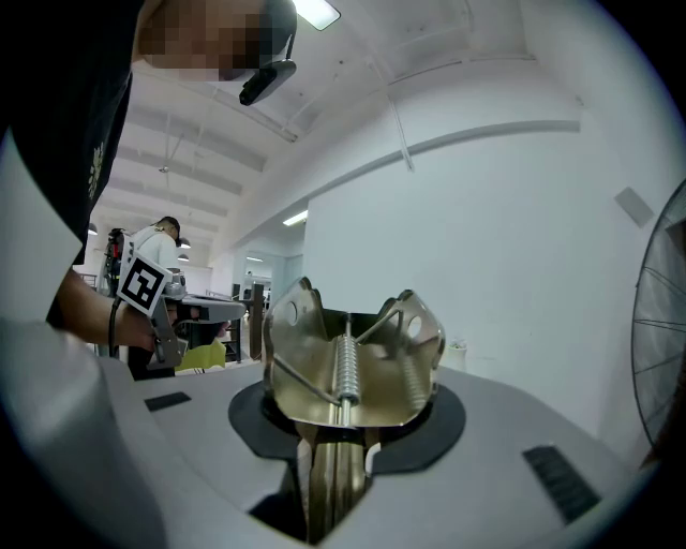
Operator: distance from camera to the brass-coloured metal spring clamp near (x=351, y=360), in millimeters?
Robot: Roughly 82 millimeters.
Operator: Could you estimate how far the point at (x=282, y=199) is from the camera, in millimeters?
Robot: 1836 millimeters or so.
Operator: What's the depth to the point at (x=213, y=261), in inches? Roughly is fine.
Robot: The camera is 179 inches from the point at (x=213, y=261).
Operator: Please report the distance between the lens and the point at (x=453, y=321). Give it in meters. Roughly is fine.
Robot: It's about 0.66 meters away.
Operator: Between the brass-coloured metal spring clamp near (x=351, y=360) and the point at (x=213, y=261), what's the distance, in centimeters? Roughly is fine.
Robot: 631 centimeters
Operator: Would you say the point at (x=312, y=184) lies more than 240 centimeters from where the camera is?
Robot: no
